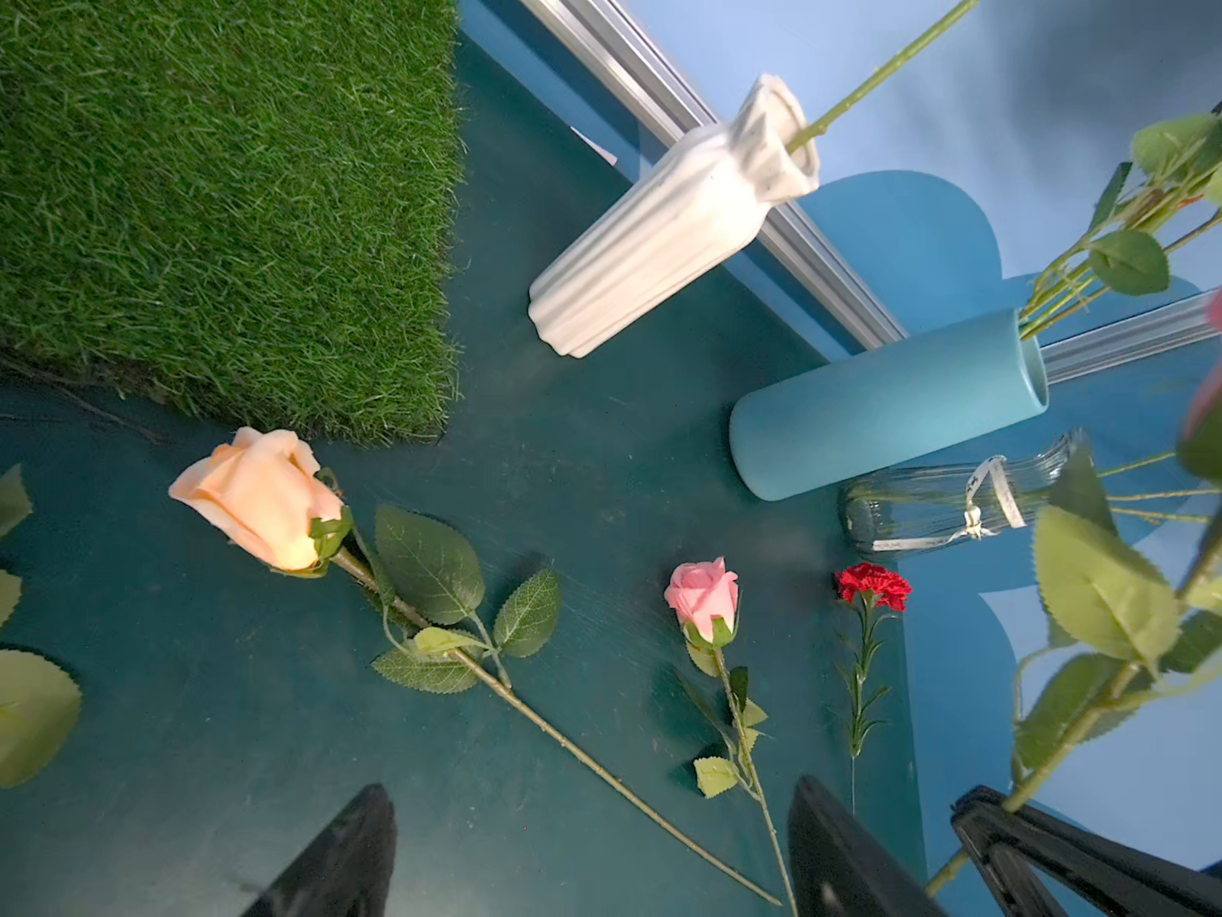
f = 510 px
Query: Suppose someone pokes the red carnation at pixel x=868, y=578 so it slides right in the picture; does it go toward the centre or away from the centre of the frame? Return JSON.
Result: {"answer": "away from the centre"}
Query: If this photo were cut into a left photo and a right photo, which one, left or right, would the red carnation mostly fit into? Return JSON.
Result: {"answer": "right"}
